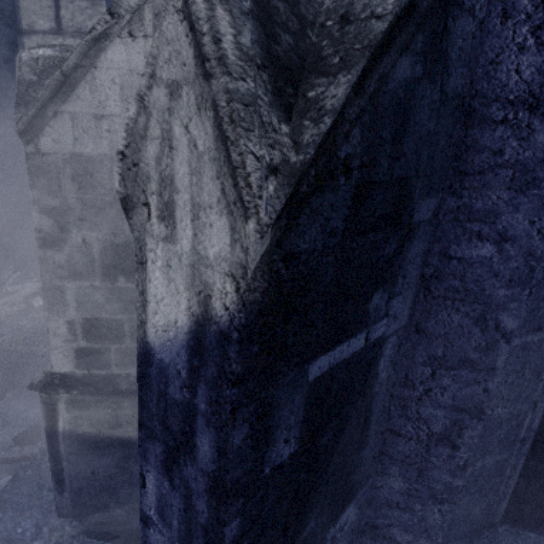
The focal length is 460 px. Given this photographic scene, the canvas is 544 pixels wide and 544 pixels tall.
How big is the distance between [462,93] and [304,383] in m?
1.29

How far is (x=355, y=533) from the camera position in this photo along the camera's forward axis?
2.66m

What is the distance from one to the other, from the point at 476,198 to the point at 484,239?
0.19 m

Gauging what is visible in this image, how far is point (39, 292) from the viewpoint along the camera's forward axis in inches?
428

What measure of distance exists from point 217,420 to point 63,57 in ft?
12.0

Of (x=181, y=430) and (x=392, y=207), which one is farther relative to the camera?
(x=392, y=207)

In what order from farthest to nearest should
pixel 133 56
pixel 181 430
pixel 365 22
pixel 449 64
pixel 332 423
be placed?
pixel 133 56 → pixel 332 423 → pixel 449 64 → pixel 181 430 → pixel 365 22

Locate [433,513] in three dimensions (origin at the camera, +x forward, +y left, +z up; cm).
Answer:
(257, -91, -138)

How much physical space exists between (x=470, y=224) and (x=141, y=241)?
144 cm

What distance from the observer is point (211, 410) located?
140 cm

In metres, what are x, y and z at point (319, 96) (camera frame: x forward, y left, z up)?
(1.24, -0.12, 0.46)

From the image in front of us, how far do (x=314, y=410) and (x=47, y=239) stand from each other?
3.35 meters

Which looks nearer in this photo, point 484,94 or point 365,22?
point 365,22

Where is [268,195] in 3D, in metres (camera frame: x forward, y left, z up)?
(1.07, 0.01, 0.17)

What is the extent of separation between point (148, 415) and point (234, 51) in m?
1.24

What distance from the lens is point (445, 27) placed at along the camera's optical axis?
159cm

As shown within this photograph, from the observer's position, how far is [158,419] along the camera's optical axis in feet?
5.29

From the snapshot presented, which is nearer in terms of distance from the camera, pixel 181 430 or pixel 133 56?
pixel 181 430

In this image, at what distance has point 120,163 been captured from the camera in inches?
54.0

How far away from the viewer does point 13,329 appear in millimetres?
9936

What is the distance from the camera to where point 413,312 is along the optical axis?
7.40 ft

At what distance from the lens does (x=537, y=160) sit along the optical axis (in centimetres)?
195

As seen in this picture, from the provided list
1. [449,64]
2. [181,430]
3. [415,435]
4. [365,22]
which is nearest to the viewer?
[365,22]
